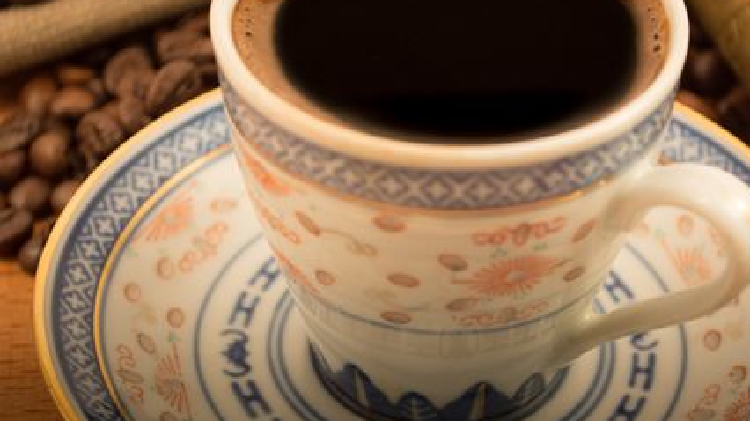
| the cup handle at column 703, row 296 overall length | 0.036 metres |
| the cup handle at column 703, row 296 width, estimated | 0.022 metres |
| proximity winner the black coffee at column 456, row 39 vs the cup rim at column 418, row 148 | the cup rim |
